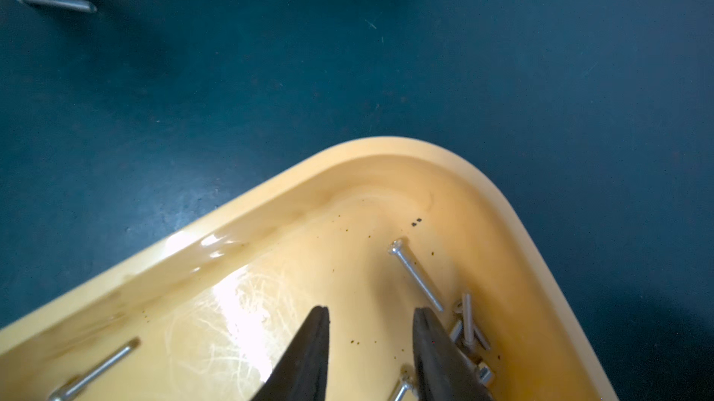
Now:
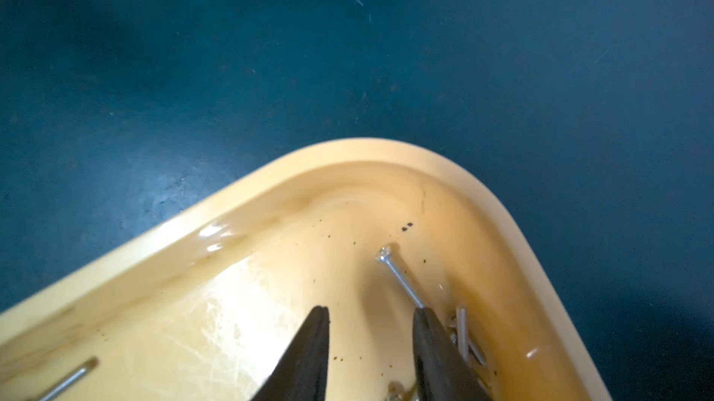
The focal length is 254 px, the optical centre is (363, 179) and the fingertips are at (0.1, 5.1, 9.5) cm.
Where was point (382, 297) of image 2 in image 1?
[393, 286]
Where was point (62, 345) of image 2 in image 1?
[109, 323]
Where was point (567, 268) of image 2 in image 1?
[566, 262]
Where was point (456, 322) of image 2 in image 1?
[462, 307]
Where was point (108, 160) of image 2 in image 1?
[153, 162]
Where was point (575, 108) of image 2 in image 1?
[567, 117]
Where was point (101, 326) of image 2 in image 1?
[145, 308]
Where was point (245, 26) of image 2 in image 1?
[274, 47]
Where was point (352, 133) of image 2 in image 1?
[368, 135]
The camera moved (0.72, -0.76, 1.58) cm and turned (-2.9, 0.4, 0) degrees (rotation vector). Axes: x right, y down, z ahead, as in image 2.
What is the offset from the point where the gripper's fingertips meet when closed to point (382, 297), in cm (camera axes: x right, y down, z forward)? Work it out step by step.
In image 1: (393, 286)
Lens distortion: small
Without the rotation = (393, 286) rotated by (2.9, -0.4, 0) degrees = (391, 271)
Shift in y = 271 - 297 = -26 px
Pixels from centre = 271 - 179 = 92 px
Depth = (focal length · move down - pixels from centre · move ahead) / shift = (254 · (-0.76) - 92 · 1.58) / (-26) = (-193.04 - 145.36) / (-26) = -338.4 / (-26) = 13.0 cm
Right of the camera ≈ 0.9 cm
Down from the camera ≈ 5.6 cm
Offset = (right, down, depth) - fingertips = (0.9, 5.6, 13.0) - (0.1, 5.1, 9.5) = (0.8, 0.5, 3.5) cm
Is that point where the fingertips would close? no
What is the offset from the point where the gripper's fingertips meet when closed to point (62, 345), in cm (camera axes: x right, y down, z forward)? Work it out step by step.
In image 1: (109, 323)
Lens distortion: small
Without the rotation = (109, 323) rotated by (2.9, -0.4, 0) degrees = (112, 307)
Shift in x = 112 - 62 = 50 px
Pixels from centre = 112 - 363 = -251 px
Depth = (focal length · move right - pixels from centre · move ahead) / shift = (254 · 0.72 - (-251) · 1.58) / 50 = (182.88 - (-396.58)) / 50 = 579.46 / 50 = 11.6 cm
Right of the camera ≈ -13.8 cm
Down from the camera ≈ 7.0 cm
Offset = (right, down, depth) - fingertips = (-13.8, 7.0, 11.6) - (0.1, 5.1, 9.5) = (-13.9, 1.9, 2.1) cm
Is that point where the fingertips would close? no
